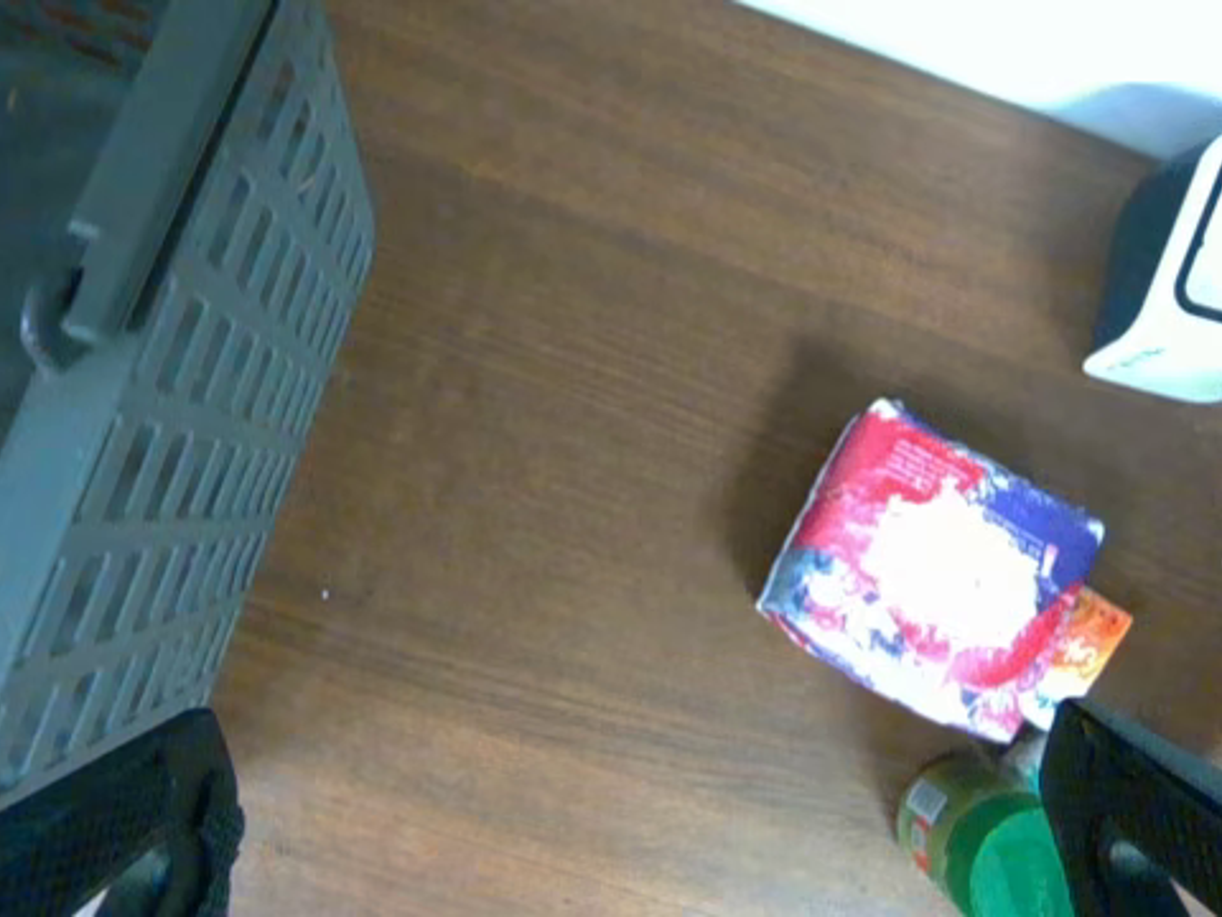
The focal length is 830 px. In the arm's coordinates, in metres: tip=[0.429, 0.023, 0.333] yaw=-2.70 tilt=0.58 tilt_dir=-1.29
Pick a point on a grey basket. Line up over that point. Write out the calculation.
Grey basket: at (197, 284)
Going straight down, the gripper lands at: (576, 598)
Error right in the image ≈ -0.105 m
Error up in the image ≈ 0.093 m
Image right, in the arm's axes = (cos(yaw), sin(yaw)) = (cos(-2.70), sin(-2.70)) = (-0.904, -0.427)
Image up, in the arm's axes = (-sin(yaw), cos(yaw)) = (0.427, -0.904)
Move = error right × image right + error up × image up = -0.105 × (-0.904, -0.427) + 0.093 × (0.427, -0.904) = (0.135, -0.039) m
Target = tip + move = (0.429, 0.023) + (0.135, -0.039) = (0.564, -0.016) m
Distance to move = √(0.135² + (-0.039)²) = 0.141 m
Lined up to begin with (within 0.02 m)? 0.141 ≥ 0.02, so no
